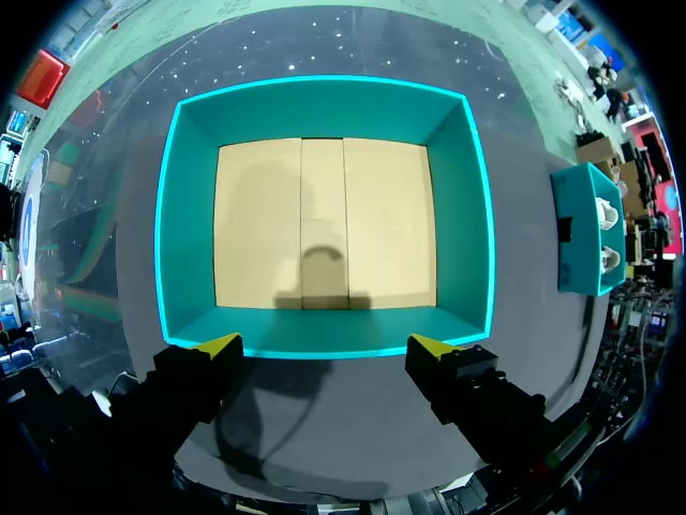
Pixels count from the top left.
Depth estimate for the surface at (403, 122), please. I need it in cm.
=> 27.8cm
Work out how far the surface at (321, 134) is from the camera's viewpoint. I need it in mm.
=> 319mm
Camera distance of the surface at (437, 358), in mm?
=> 76mm
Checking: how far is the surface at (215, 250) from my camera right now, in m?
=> 0.327m
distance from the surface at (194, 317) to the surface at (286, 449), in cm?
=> 34.3cm
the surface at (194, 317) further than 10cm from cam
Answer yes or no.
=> yes
